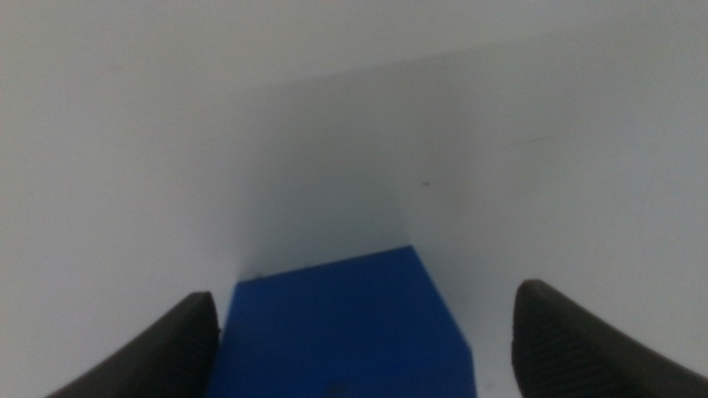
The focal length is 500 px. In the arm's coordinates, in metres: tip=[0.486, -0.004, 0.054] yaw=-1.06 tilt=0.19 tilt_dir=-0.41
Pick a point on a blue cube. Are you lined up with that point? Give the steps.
Blue cube: at (336, 325)
Where the gripper would land: (370, 329)
Gap right in the image ≈ -0.008 m
Gap up in the image ≈ 0.001 m
Image right, in the arm's axes = (cos(yaw), sin(yaw)) = (cos(-1.06), sin(-1.06)) = (0.489, -0.872)
Image up, in the arm's axes = (-sin(yaw), cos(yaw)) = (0.872, 0.489)
Move = gap right × image right + gap up × image up = -0.008 × (0.489, -0.872) + 0.001 × (0.872, 0.489) = (-0.003, 0.007) m
New position = tip + move = (0.486, -0.004) + (-0.003, 0.007) = (0.483, 0.003) m
Distance to move = √((-0.003)² + 0.007²) = 0.008 m
Lined up (within 0.02 m)? 0.008 < 0.02, so yes
